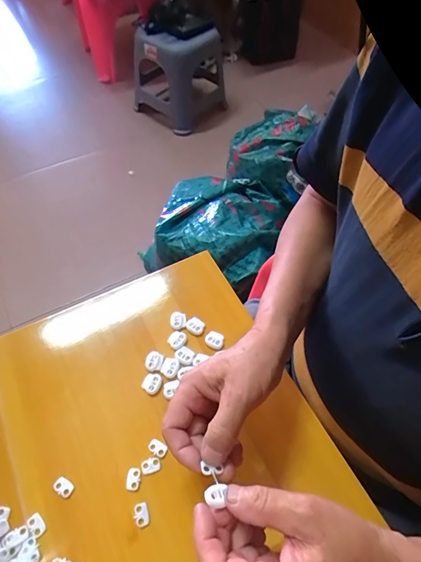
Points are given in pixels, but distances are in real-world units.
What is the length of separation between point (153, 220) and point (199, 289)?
1090 millimetres

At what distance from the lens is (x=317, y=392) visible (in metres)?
0.38

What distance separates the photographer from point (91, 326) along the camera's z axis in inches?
17.53

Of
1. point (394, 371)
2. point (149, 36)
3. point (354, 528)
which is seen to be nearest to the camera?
point (354, 528)

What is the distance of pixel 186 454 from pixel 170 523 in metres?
0.10

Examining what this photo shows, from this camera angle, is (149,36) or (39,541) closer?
(39,541)

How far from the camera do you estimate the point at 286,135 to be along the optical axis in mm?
915

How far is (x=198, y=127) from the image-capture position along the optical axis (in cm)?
143.1

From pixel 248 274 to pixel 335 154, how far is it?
44.2 cm

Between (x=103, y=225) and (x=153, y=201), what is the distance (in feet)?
0.77

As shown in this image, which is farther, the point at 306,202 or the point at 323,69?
the point at 323,69

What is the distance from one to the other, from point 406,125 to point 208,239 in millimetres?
570

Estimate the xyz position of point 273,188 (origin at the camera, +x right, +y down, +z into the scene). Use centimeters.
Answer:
(16.9, -24.7, 93.2)

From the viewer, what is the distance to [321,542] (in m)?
0.22

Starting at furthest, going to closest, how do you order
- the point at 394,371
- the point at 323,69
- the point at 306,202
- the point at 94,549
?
the point at 323,69 → the point at 306,202 → the point at 94,549 → the point at 394,371

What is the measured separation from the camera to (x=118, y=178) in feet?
4.85

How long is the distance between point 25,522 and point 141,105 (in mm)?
1493

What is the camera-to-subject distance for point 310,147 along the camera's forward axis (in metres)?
0.38

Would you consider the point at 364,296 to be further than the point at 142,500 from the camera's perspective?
No

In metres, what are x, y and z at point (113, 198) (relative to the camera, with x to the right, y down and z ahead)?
(-0.370, -0.315, 1.332)

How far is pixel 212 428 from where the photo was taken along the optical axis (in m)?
0.28

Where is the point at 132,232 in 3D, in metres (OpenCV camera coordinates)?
(-0.341, -0.212, 1.520)

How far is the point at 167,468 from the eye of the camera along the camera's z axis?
0.35 metres
